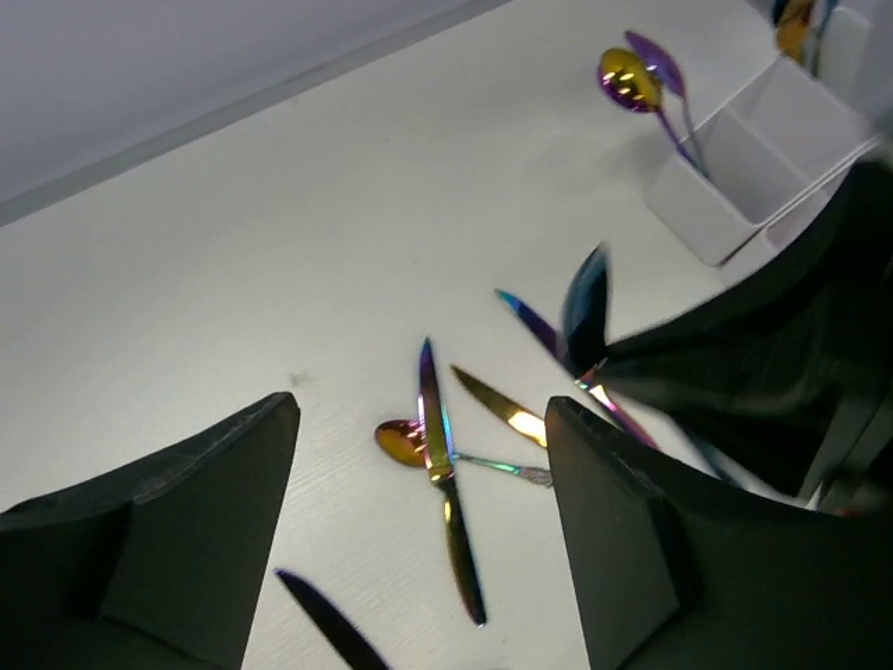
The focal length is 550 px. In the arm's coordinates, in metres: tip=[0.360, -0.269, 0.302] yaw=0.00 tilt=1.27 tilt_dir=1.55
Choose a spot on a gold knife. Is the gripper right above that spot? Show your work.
Gold knife: at (433, 412)
Where the gripper would land: (410, 505)
Offset right in the image ≈ 0.016 m
Offset up in the image ≈ 0.070 m
Image right, in the arm's axes = (cos(yaw), sin(yaw)) = (cos(0.00), sin(0.00)) = (1.000, 0.000)
Image up, in the arm's axes = (-sin(yaw), cos(yaw)) = (0.000, 1.000)
Move = offset right × image right + offset up × image up = 0.016 × (1.000, 0.000) + 0.070 × (0.000, 1.000) = (0.016, 0.070) m
Target = tip + move = (0.360, -0.269) + (0.016, 0.070) = (0.376, -0.199) m
Length of the move = √(0.016² + 0.070²) = 0.072 m
Lined up (within 0.02 m)? 0.072 ≥ 0.02, so no
